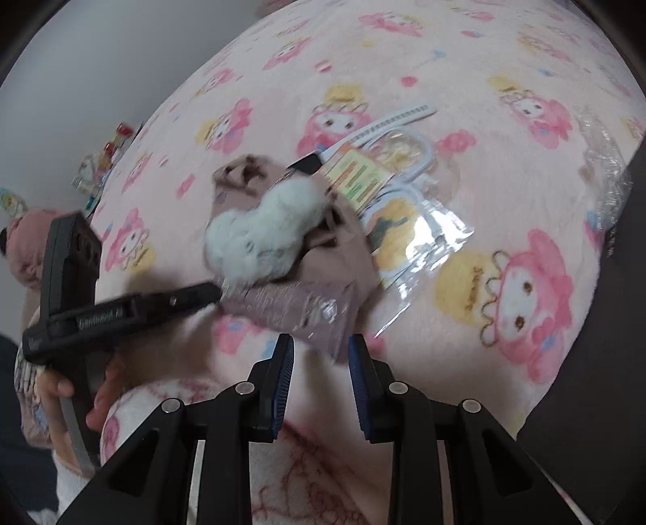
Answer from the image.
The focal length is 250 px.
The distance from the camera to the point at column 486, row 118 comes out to 5.5 inches.
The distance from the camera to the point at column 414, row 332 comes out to 5.1 inches.
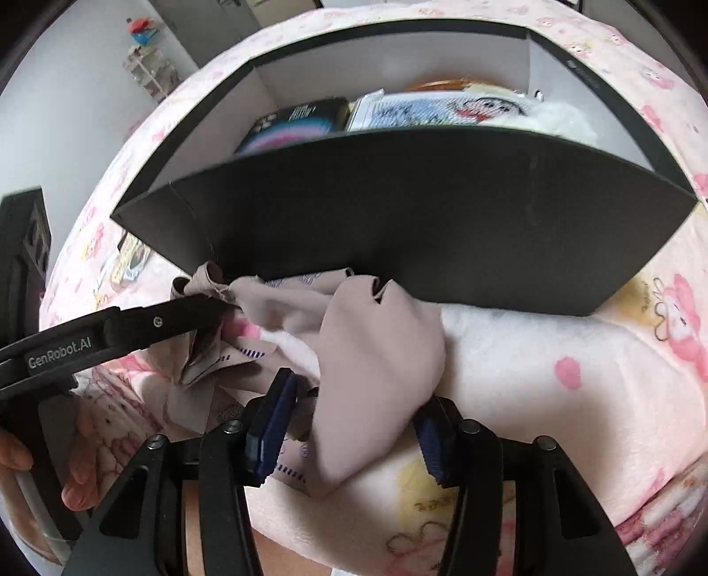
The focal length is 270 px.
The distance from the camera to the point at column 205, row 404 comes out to 5.4 inches.
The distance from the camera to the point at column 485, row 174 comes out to 2.7 inches.
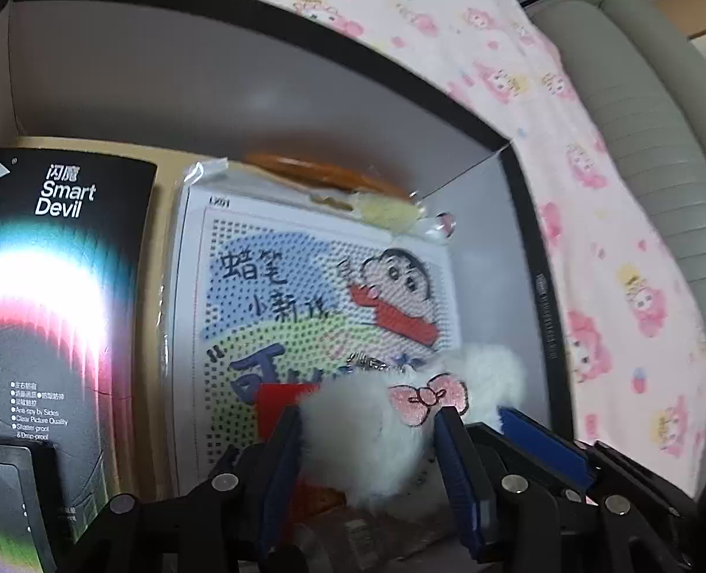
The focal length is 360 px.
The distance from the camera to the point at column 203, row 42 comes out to 4.8 inches.
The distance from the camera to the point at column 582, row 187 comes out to 16.4 inches.
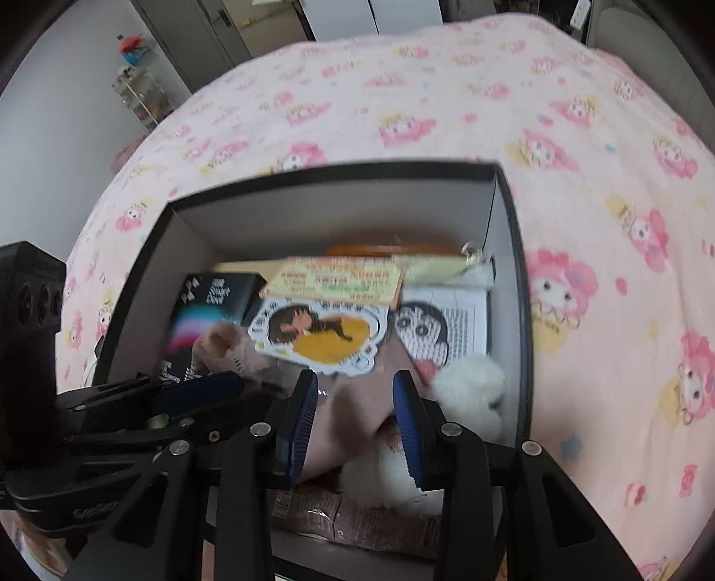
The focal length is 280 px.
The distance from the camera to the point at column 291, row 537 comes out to 4.7 inches.
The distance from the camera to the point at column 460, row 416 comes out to 4.6 inches.
